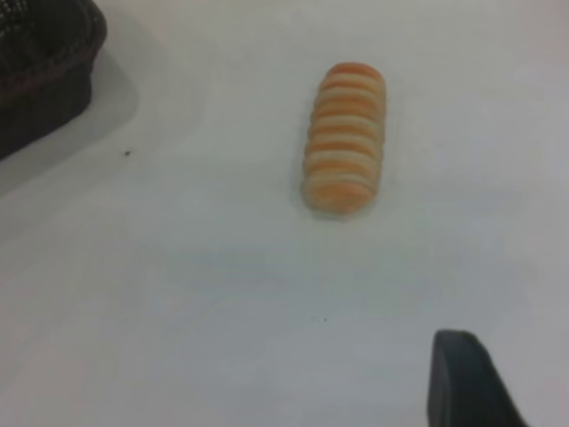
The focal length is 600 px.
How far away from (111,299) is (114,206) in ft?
0.276

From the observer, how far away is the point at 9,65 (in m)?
0.540

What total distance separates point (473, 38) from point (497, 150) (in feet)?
0.434

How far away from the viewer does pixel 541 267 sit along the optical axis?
462mm

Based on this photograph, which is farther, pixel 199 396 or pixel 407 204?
pixel 407 204

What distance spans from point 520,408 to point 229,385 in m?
0.199

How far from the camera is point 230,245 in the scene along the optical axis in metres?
0.483

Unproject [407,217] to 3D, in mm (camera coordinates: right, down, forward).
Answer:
(100, 4, 489)

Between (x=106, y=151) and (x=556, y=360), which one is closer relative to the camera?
(x=556, y=360)

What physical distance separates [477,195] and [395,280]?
4.12 inches

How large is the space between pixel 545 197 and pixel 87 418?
38.8 cm

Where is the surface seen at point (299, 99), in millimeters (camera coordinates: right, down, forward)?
(14, -104, 556)

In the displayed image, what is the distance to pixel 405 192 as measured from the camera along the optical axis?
50.2cm

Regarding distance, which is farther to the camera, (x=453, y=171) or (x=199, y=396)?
(x=453, y=171)

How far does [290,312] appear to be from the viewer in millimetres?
452

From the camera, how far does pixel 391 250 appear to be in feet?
1.559

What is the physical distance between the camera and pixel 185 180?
20.33 inches

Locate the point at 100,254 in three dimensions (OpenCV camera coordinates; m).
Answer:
(-0.146, 0.033, 0.483)

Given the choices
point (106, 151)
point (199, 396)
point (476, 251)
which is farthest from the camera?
point (106, 151)

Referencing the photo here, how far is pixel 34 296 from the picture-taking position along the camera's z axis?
0.467 m

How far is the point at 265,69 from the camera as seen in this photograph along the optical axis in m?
0.577

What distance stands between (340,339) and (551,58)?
0.339 meters

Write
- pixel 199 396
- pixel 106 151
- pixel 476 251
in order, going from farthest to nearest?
pixel 106 151 → pixel 476 251 → pixel 199 396
